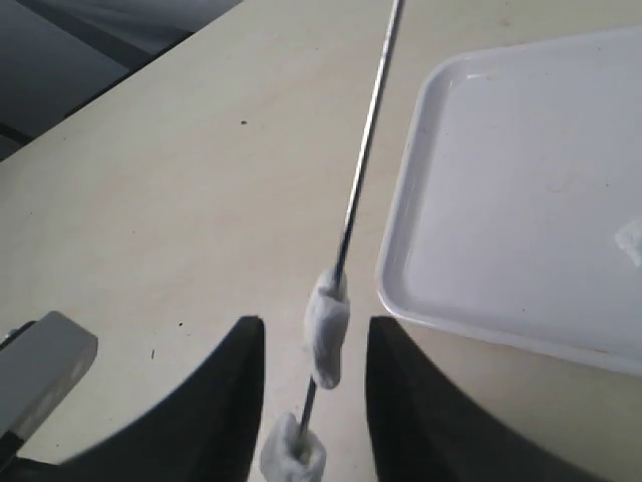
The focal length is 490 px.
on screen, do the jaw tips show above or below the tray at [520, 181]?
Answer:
below
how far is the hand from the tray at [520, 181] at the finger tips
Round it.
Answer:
9 in
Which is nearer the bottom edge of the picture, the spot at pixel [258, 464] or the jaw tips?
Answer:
the spot at pixel [258, 464]
